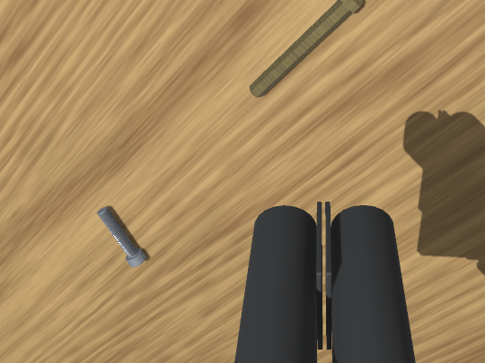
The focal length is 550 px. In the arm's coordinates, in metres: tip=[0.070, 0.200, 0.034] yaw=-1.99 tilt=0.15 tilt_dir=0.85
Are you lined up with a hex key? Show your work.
Hex key: pixel (315, 30)
Spot straight below the gripper: (367, 30)
Gap right in the picture ≈ -0.019 m
Gap up in the picture ≈ 0.001 m
Picture right, in the arm's axes = (cos(yaw), sin(yaw)) = (cos(-1.99), sin(-1.99)) = (-0.407, -0.913)
Picture up, in the arm's axes = (-sin(yaw), cos(yaw)) = (0.913, -0.407)
Move = gap right × picture right + gap up × picture up = -0.019 × (-0.407, -0.913) + 0.001 × (0.913, -0.407) = (0.009, 0.017) m
Target = tip + move = (0.070, 0.200) + (0.009, 0.017) = (0.079, 0.217) m
Length of the move = √(0.009² + 0.017²) = 0.019 m
Lined up (within 0.02 m)? 0.019 < 0.02, so yes
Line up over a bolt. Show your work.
Bolt: pixel (121, 238)
Spot straight below the gripper: (367, 30)
Gap right in the picture ≈ -0.124 m
Gap up in the picture ≈ -0.117 m
Picture right, in the arm's axes = (cos(yaw), sin(yaw)) = (cos(-1.99), sin(-1.99)) = (-0.407, -0.913)
Picture up, in the arm's axes = (-sin(yaw), cos(yaw)) = (0.913, -0.407)
Move = gap right × picture right + gap up × picture up = -0.124 × (-0.407, -0.913) + (-0.117) × (0.913, -0.407) = (-0.056, 0.161) m
Target = tip + move = (0.070, 0.200) + (-0.056, 0.161) = (0.014, 0.361) m
Length of the move = √((-0.056)² + 0.161²) = 0.170 m
Already lined up (within 0.02 m)? 0.170 ≥ 0.02, so no
